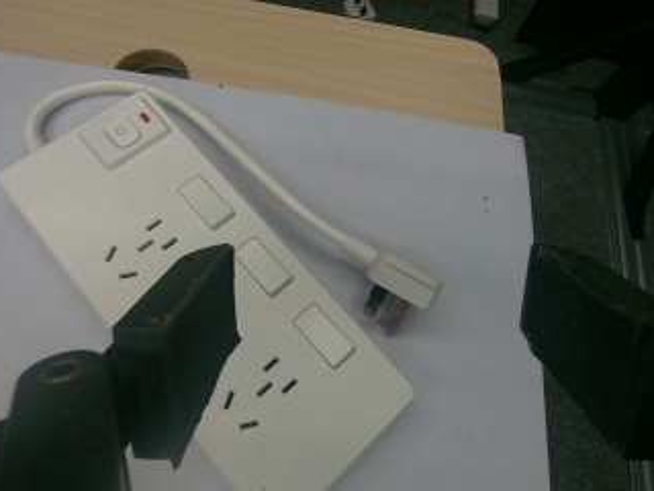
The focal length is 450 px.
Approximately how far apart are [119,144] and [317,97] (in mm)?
138

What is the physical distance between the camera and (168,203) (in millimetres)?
220

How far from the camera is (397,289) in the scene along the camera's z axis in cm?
21.0

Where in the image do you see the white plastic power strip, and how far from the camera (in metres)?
(264, 316), 0.206 metres

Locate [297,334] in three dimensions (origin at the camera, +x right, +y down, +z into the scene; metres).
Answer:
(-0.013, 0.041, 0.204)

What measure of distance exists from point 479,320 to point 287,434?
4.73 inches

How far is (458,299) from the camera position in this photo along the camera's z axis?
24.5 centimetres

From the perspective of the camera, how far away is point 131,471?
20.1 centimetres

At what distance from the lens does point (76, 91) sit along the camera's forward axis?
0.258 metres

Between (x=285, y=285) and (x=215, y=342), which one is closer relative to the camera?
(x=215, y=342)

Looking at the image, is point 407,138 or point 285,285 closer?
point 285,285

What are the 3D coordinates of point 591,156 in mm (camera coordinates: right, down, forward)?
(629, -211, 1034)

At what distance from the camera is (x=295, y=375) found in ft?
0.651

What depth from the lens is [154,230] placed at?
21.5 centimetres

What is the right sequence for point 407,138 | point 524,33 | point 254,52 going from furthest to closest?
point 524,33 > point 254,52 > point 407,138

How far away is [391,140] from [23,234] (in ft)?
0.690

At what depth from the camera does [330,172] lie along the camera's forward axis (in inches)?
10.36

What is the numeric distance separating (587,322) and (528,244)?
201 mm
